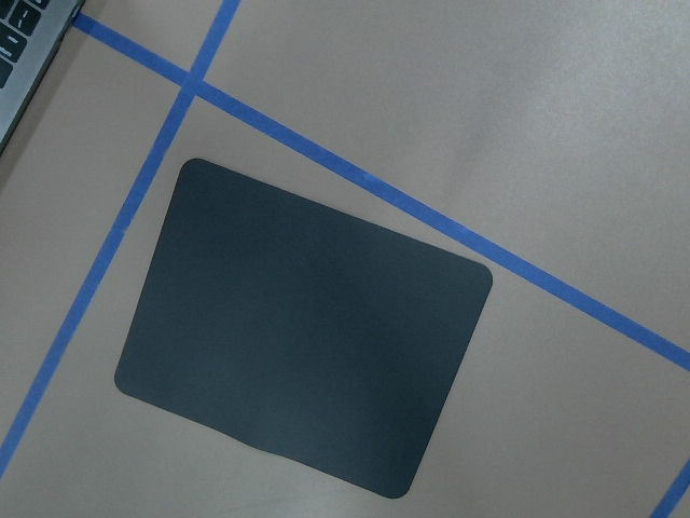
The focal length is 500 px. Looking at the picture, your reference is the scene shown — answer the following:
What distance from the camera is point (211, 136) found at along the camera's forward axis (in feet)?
1.028

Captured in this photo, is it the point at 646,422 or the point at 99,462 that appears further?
the point at 99,462

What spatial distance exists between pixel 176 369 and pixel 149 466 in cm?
7.2

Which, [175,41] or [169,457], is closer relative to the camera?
[175,41]

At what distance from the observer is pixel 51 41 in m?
0.307

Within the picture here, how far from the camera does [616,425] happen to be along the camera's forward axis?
313mm

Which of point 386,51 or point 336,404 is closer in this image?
point 386,51

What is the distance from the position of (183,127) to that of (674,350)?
13.22 inches

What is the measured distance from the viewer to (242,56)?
0.307 m

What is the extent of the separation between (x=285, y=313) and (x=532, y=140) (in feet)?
0.612

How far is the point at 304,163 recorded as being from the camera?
311 millimetres

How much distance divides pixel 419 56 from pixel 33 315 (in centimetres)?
30.2

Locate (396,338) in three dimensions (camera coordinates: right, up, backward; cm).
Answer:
(3.2, -5.2, -31.7)

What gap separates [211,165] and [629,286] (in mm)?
270

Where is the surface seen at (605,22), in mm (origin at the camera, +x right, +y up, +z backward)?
(153, 138, -291)

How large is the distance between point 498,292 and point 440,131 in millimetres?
106

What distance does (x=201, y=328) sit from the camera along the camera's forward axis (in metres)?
0.326

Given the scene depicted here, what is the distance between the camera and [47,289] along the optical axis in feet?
1.085

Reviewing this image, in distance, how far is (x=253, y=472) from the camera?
1.092 feet

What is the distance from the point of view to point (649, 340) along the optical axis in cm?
30.7

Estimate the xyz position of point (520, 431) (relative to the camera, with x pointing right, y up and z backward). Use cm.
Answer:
(11.2, -11.1, -31.8)
